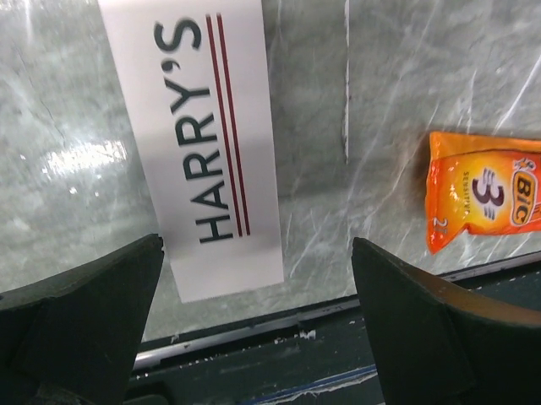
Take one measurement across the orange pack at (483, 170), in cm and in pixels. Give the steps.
Real size ≈ 5.8 cm
Edges: (483, 136), (483, 234)
Apparent size = 234 − 136 = 98 px
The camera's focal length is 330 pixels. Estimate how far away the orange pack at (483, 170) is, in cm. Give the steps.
Depth = focal length × real size ÷ apparent size = 330 × 5.8 ÷ 98 = 19.5 cm
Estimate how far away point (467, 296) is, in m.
0.08
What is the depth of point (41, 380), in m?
0.07
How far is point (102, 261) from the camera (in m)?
0.11
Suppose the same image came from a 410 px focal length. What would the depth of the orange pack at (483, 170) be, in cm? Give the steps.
Depth = focal length × real size ÷ apparent size = 410 × 5.8 ÷ 98 = 24.3 cm
